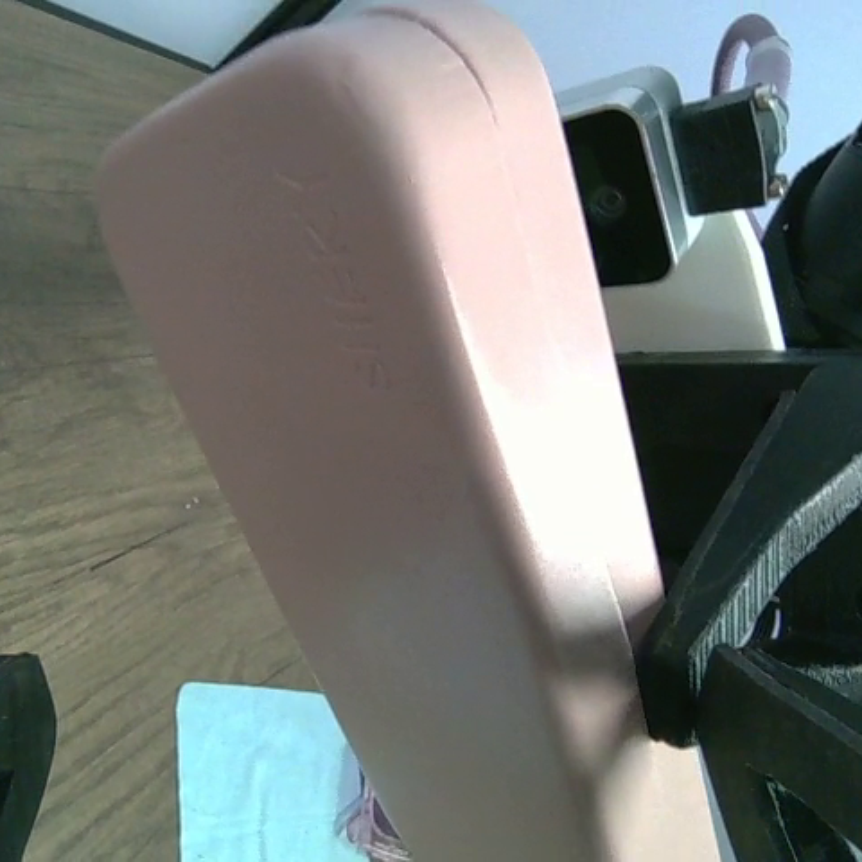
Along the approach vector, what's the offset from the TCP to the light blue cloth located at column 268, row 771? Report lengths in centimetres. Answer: 20.2cm.
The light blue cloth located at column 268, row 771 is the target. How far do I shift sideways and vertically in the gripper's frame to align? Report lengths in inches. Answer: Move the gripper 2.2in left and 10.2in down.
